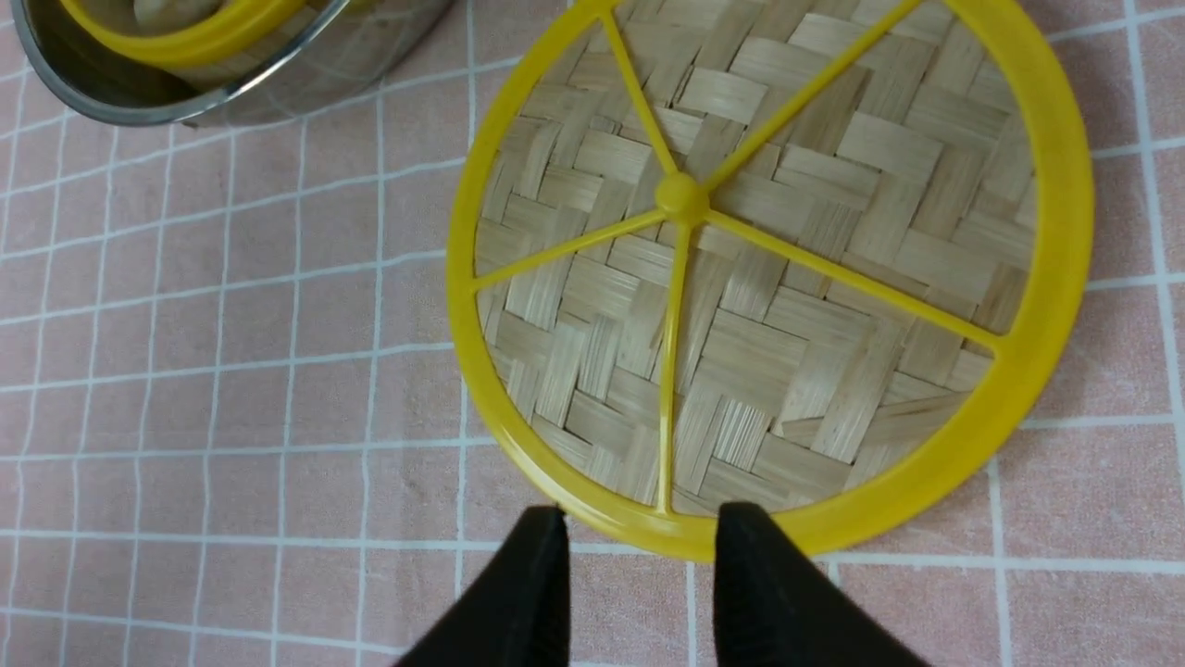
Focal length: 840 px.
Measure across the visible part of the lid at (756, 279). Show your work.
Physical size ≈ 21.7 cm
Edge pixels: (449, 279), (1084, 279)
Size in the image = 1084 - 449 = 635 px
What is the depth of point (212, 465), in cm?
40.8
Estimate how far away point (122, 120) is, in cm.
36.2
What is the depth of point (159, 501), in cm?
42.2
